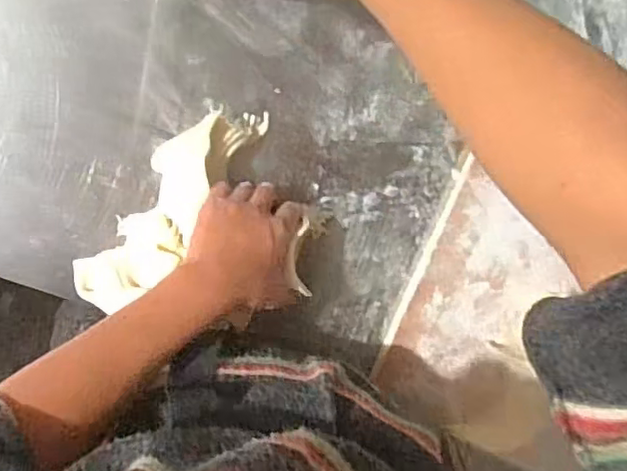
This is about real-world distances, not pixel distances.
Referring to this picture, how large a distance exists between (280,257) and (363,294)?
0.478ft

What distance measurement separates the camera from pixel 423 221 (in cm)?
63.6

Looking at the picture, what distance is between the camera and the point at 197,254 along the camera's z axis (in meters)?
0.462

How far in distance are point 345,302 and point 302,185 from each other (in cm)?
12.4

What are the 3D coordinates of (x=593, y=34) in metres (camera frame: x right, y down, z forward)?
(0.278, -0.207, 0.649)

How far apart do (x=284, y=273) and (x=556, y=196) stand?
0.272m

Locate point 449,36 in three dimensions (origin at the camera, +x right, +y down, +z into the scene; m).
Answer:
(0.063, -0.096, 0.293)

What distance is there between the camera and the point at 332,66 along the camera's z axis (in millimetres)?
586

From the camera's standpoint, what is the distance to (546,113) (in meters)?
0.275

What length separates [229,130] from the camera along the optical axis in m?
0.531

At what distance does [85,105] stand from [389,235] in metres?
0.323

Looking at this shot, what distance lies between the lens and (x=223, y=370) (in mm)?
460

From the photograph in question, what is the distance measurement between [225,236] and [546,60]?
0.907 feet

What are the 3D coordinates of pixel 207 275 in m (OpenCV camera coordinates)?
(-0.081, 0.029, 0.452)

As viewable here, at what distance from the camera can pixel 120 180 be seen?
548 millimetres

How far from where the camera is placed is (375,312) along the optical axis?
24.89 inches

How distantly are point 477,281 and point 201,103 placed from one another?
32.1 centimetres

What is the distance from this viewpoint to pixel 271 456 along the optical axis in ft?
0.963
